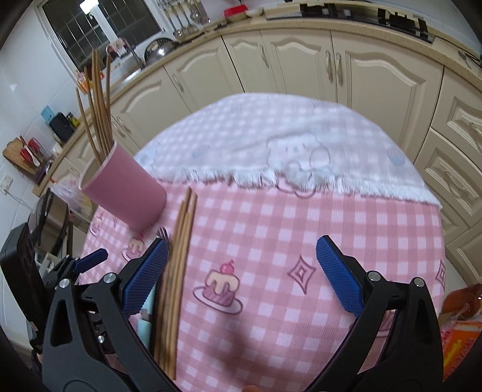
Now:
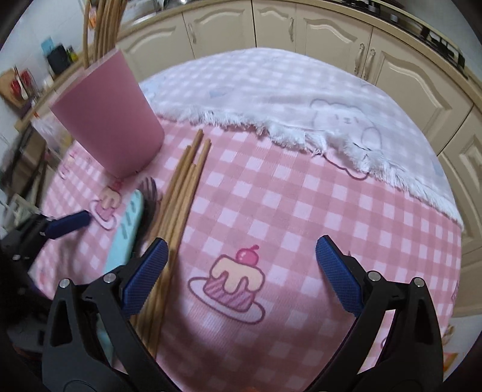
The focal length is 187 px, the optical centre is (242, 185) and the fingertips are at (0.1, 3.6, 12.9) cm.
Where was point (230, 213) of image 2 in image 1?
[214, 242]
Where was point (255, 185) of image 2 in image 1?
[228, 220]
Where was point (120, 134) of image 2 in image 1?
[134, 202]
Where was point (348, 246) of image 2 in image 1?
[299, 251]
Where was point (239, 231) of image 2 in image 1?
[220, 253]
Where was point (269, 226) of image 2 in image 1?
[239, 246]
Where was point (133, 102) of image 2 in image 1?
[137, 179]
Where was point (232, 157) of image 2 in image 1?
[212, 203]
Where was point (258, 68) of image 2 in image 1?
[226, 120]
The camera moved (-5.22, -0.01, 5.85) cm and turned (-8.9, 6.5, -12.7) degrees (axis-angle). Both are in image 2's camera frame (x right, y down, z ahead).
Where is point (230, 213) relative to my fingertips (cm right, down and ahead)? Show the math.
Same point in image 1: (214, 242)
Lens distortion: small
Without the rotation = (214, 242) rotated by (8.9, -6.5, 12.7) degrees = (184, 203)
Disparity in x = 184 − 230 = -46 px
Pixels from centre = 184 − 242 = -58 px
Depth = (focal length × move right − pixels from centre × move ahead) / disparity = (187 × (-5.22) − (-58) × 5.85) / (-46) = (-976.14 − (-339.3)) / (-46) = -636.84 / (-46) = 13.8 cm
Right of the camera = (x − centre x) × depth / focal length = (230 − 242) × 13.8 / 187 = -0.9 cm
Down from the camera = (y − centre y) × depth / focal length = (213 − 185) × 13.8 / 187 = 2.1 cm
Offset = (right, down, depth) − fingertips = (-0.9, 2.1, 13.8) − (0.1, 3.6, 12.9) = (-1.0, -1.5, 0.9) cm
If I closed now, would that point be between the fingertips? maybe
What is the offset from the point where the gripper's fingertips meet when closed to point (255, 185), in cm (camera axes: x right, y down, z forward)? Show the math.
Same point in image 1: (228, 220)
Lens distortion: small
Without the rotation = (228, 220) rotated by (8.9, -6.5, 12.7) degrees = (203, 185)
Disparity in x = 203 − 255 = -52 px
Pixels from centre = 203 − 242 = -39 px
Depth = (focal length × move right − pixels from centre × move ahead) / disparity = (187 × (-5.22) − (-39) × 5.85) / (-52) = (-976.14 − (-228.15)) / (-52) = -747.99 / (-52) = 14.4 cm
Right of the camera = (x − centre x) × depth / focal length = (255 − 242) × 14.4 / 187 = 1.0 cm
Down from the camera = (y − centre y) × depth / focal length = (185 − 185) × 14.4 / 187 = 0.0 cm
Offset = (right, down, depth) − fingertips = (1.0, 0.0, 14.4) − (0.1, 3.6, 12.9) = (0.9, -3.6, 1.5) cm
If I closed now, would that point be between the fingertips? no
